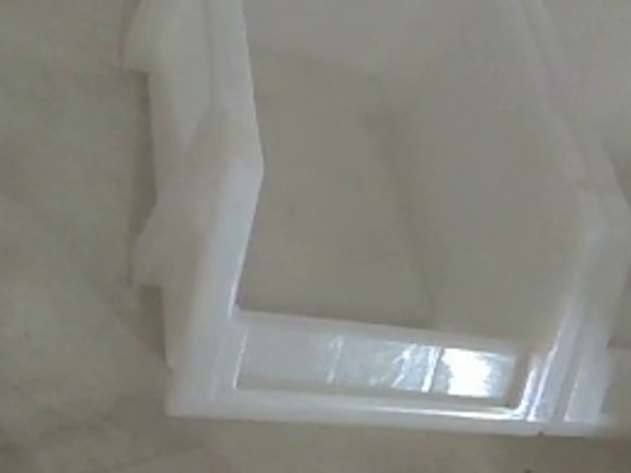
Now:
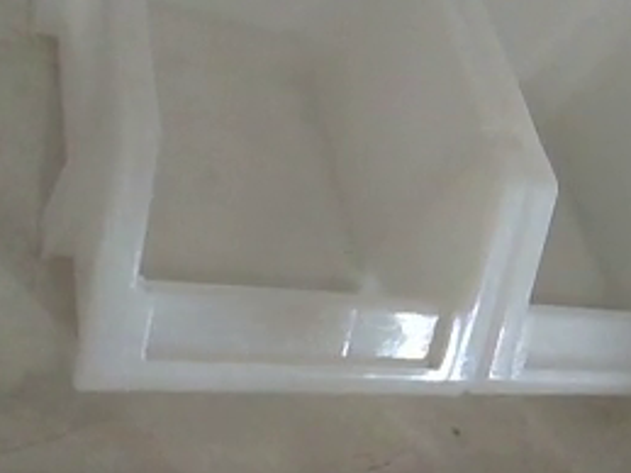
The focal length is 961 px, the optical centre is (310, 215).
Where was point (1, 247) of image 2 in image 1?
[94, 274]
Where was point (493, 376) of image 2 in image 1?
[568, 418]
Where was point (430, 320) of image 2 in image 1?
[508, 360]
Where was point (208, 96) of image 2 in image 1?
[289, 133]
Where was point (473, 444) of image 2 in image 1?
out of view
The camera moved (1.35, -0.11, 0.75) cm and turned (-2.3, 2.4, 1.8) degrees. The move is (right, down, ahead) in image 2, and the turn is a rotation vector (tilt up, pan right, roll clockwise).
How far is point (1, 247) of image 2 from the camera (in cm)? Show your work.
Match in image 1: (94, 274)
Lens distortion: small
With the camera's turn undone = (94, 274) rotated by (2.3, -2.4, -1.8) degrees = (53, 243)
Disparity in x = 53 − 1 = 52 px
Pixels from centre = 53 − 310 = -257 px
Depth = (focal length × move right − pixels from centre × move ahead) ÷ disparity = (961 × 1.35 − (-257) × 0.75) ÷ 52 = (1297.35 − (-192.75)) ÷ 52 = 1490.1 ÷ 52 = 28.7 cm
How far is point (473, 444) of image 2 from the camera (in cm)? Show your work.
Match in image 1: out of view, so can't triangulate
Estimated depth ≈ 31.5 cm
